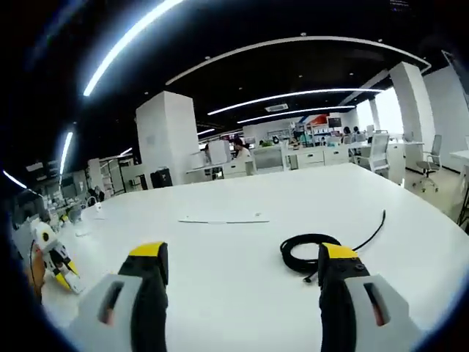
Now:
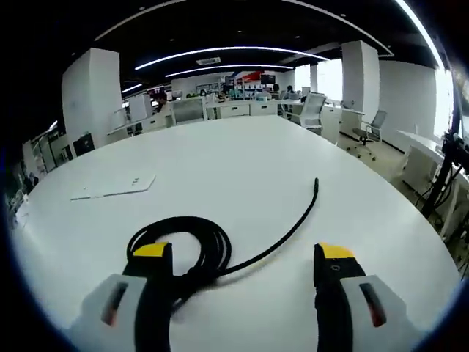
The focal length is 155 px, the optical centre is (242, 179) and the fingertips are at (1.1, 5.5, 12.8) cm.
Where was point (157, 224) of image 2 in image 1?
[293, 238]
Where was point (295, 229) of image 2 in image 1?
[360, 247]
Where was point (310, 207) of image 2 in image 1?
[377, 230]
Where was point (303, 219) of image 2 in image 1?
[369, 239]
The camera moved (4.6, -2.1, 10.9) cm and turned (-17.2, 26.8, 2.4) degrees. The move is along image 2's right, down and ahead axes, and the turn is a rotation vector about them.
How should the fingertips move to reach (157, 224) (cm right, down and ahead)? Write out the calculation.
Same point in image 1: (293, 238)
Lens distortion: too large to triangulate
Estimated depth ≈ 14.7 cm
Right of the camera ≈ -9.4 cm
Down from the camera ≈ 4.9 cm
From the fingertips = (right, down, depth) - fingertips = (-9.4, 4.9, 14.7) - (1.1, 5.5, 12.8) = (-10.5, -0.6, 1.9) cm
Is that point where the fingertips would close? no
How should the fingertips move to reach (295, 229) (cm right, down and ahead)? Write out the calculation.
Same point in image 1: (360, 247)
Lens distortion: too large to triangulate
Estimated depth ≈ 13.6 cm
Right of the camera ≈ 5.0 cm
Down from the camera ≈ 4.8 cm
From the fingertips = (right, down, depth) - fingertips = (5.0, 4.8, 13.6) - (1.1, 5.5, 12.8) = (3.9, -0.7, 0.8) cm
Is that point where the fingertips would close? maybe
